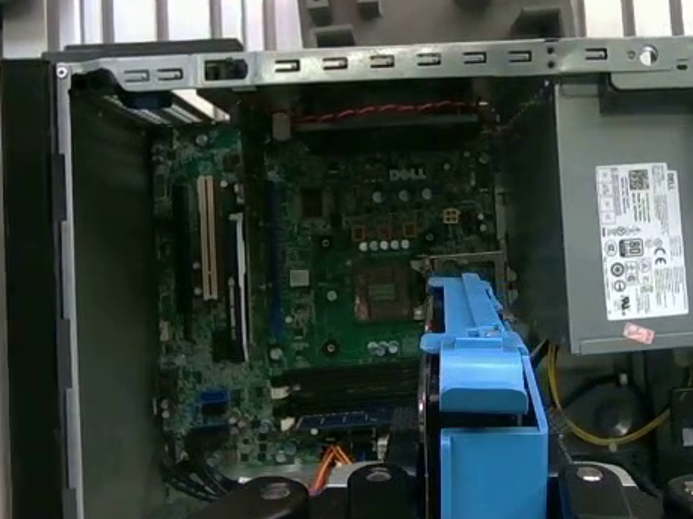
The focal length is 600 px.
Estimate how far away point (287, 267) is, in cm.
42.5
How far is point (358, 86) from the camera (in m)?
0.284
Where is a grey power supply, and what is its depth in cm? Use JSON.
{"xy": [634, 230], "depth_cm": 30.1}
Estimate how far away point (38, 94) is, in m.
0.268
